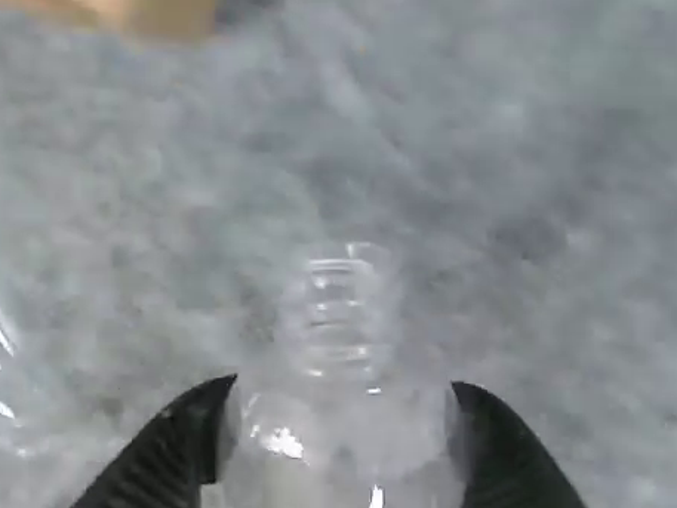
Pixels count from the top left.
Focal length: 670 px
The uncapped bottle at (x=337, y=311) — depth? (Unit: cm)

13.1 centimeters

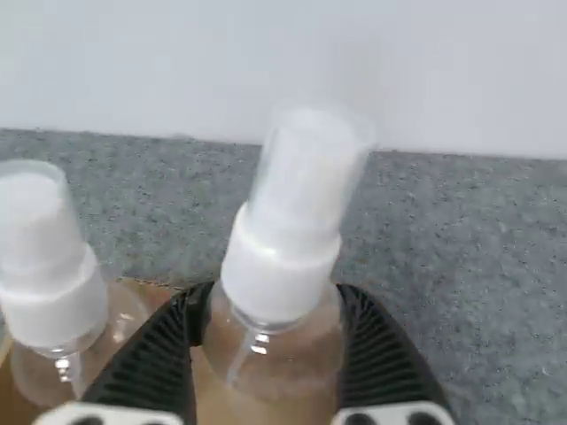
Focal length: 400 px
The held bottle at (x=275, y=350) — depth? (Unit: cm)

10.7 centimeters

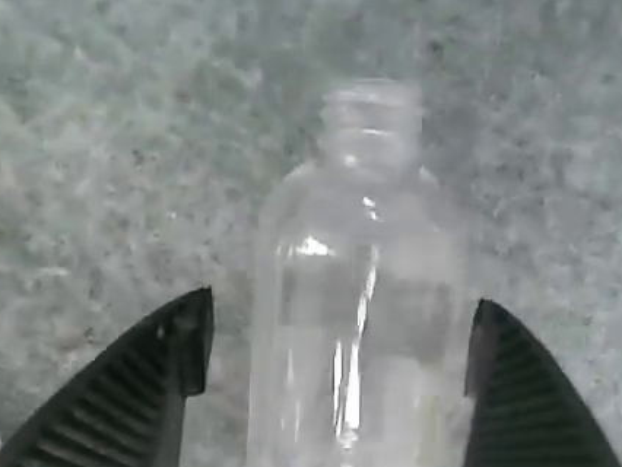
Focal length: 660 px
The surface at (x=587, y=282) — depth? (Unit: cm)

16.5 centimeters

